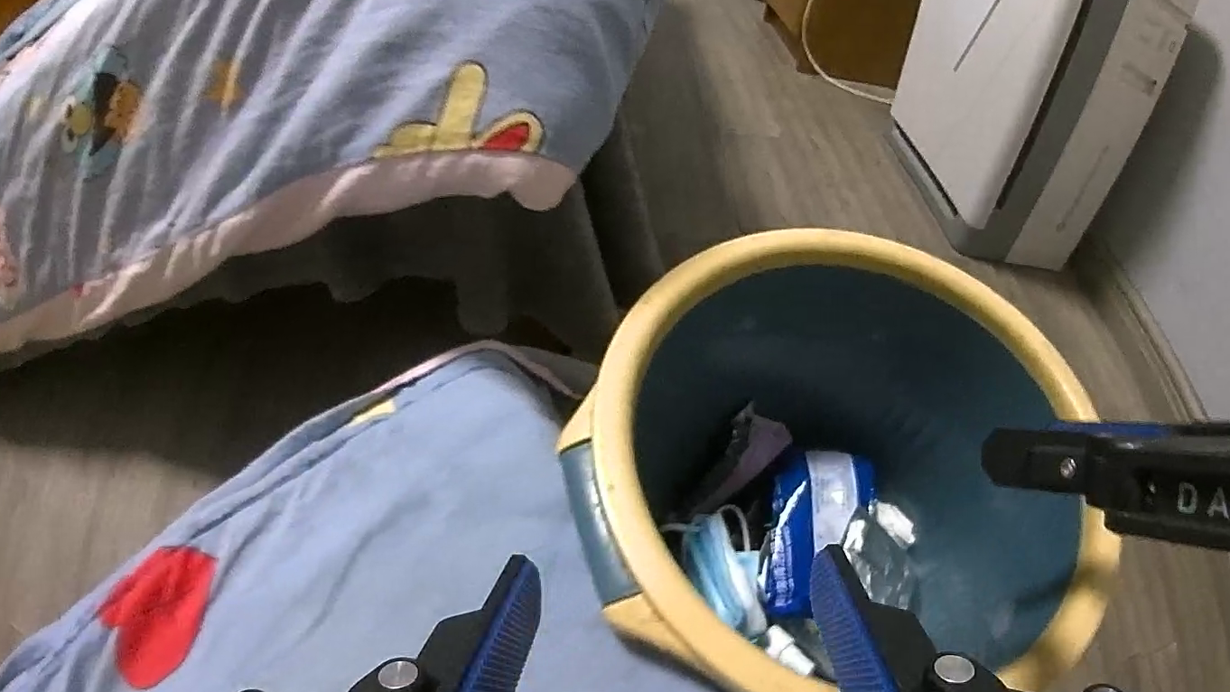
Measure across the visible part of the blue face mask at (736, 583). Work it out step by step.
Actual size ≈ 7.3 cm
Endpoints: (691, 526), (766, 620)
Size in pixels = sqrt((766 - 691)^2 + (620 - 526)^2) = 120 px
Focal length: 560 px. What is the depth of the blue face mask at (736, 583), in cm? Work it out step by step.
Depth = focal length * actual size / size in pixels = 560 * 7.3 / 120 = 34.1 cm
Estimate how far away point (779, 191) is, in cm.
77.5
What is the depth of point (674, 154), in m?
0.811
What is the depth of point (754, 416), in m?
0.388
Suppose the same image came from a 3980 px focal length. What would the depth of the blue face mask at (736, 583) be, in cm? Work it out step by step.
Depth = focal length * actual size / size in pixels = 3980 * 7.3 / 120 = 242.1 cm
